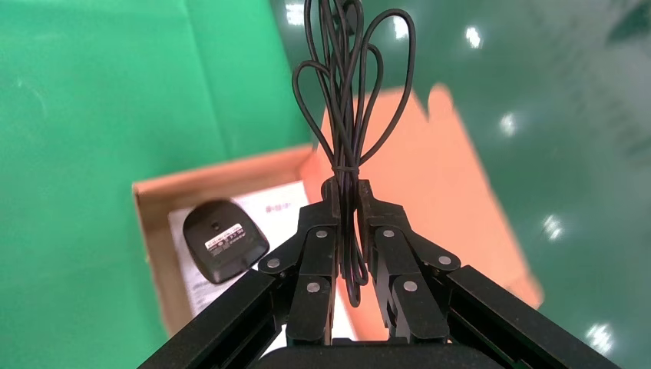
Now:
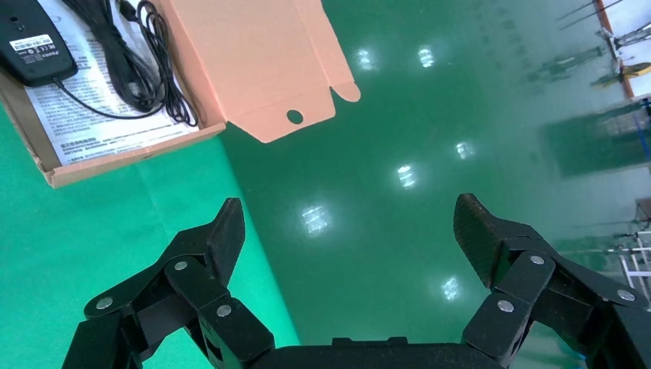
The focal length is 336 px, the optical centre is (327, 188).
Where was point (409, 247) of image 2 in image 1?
out of view
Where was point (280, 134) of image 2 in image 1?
out of view
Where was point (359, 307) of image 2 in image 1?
out of view
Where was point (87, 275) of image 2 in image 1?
out of view
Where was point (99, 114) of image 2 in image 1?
out of view
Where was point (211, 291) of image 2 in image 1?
on the gripper
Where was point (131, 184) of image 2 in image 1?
out of view
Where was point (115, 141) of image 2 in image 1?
out of view
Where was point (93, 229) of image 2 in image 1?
out of view
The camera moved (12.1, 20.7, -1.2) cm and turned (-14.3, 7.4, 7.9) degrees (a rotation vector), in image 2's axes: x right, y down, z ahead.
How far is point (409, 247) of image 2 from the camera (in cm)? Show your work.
Same point in image 1: out of view, so can't triangulate
Depth ≈ 66.8 cm
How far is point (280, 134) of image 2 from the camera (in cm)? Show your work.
Same point in image 1: out of view, so can't triangulate
Depth ≈ 50.6 cm
